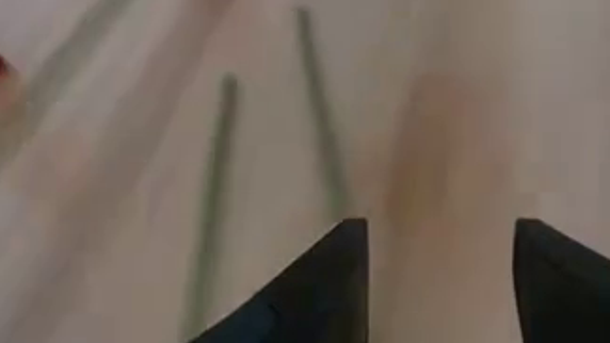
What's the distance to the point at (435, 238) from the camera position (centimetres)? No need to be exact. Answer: About 22 cm
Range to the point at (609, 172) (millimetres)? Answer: About 213 mm
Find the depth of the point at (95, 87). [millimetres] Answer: About 329 mm
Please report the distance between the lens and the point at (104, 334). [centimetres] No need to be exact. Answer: About 24 cm
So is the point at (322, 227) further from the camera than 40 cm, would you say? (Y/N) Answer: N
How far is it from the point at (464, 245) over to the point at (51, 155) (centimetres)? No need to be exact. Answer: About 20 cm
